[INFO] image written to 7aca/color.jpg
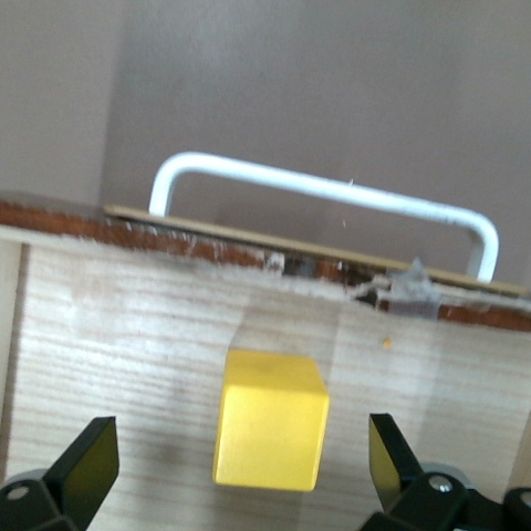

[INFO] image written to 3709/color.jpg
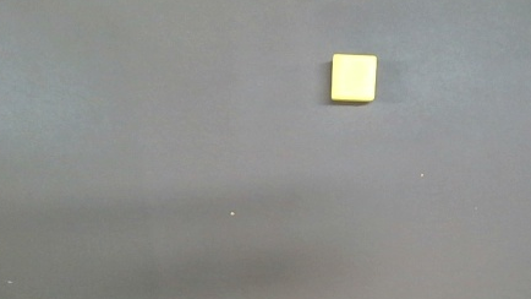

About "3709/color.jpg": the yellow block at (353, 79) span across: 0.051 m
